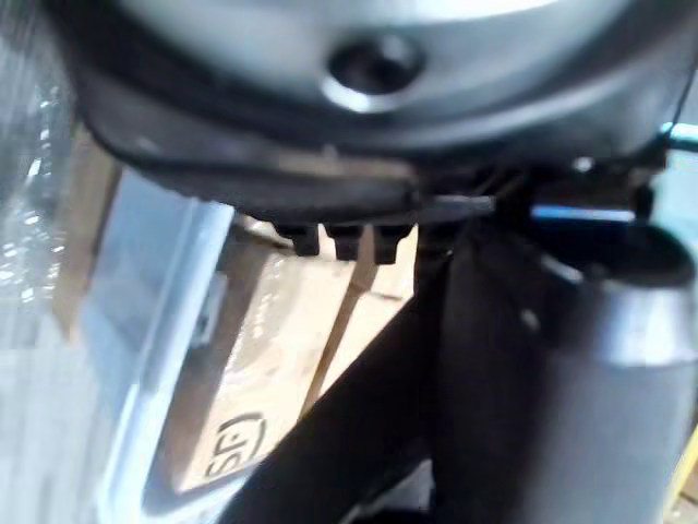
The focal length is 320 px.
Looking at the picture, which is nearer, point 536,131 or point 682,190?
point 536,131

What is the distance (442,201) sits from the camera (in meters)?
0.057

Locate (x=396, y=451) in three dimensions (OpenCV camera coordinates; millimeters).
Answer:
(6, 34, 66)

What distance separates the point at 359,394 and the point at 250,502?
43 mm

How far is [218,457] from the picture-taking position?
339mm

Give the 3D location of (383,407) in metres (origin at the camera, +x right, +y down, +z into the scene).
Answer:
(0.004, 0.027, 0.069)

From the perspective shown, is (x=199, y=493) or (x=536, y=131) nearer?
(x=536, y=131)

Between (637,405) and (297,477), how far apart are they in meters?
0.071

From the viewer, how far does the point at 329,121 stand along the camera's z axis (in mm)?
46

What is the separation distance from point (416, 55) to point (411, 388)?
0.056 m

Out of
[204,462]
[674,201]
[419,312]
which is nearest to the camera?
[419,312]

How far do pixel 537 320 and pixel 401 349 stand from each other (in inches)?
1.20

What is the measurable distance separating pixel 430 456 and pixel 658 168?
0.195ft

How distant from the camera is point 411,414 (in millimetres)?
66

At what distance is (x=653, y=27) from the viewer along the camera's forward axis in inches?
1.36

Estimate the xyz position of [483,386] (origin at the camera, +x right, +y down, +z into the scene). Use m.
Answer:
(0.019, 0.017, 0.052)

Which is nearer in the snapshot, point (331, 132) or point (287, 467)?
point (331, 132)

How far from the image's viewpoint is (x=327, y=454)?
0.252 feet

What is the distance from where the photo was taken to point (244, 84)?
4.3cm

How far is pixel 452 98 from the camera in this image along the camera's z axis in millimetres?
43

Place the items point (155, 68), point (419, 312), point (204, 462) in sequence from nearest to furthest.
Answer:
point (155, 68), point (419, 312), point (204, 462)

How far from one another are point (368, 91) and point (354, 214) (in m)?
0.025

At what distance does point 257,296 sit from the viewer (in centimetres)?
31.6
